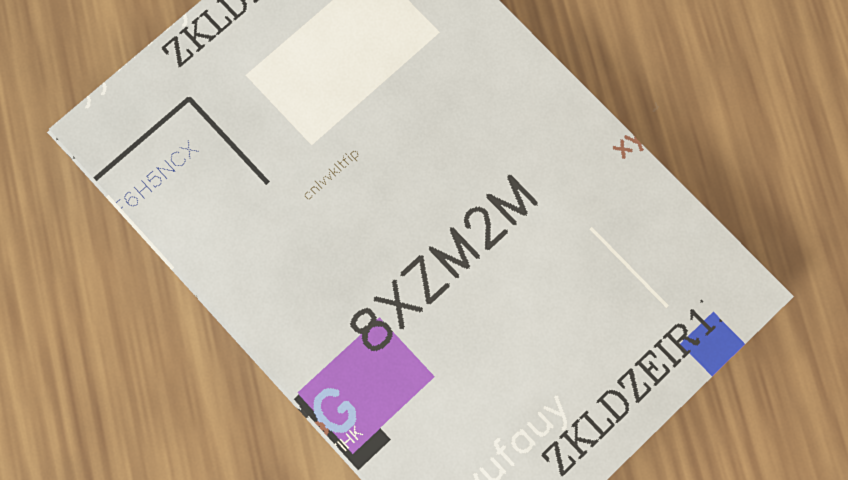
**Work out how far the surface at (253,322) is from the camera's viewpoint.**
0.327 metres

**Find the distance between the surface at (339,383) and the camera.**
0.324 metres

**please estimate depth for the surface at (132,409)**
0.337 metres

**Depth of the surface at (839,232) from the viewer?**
0.350 metres

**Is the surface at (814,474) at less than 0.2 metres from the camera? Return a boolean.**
false

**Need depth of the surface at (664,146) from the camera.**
0.354 metres

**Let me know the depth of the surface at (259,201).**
0.334 metres

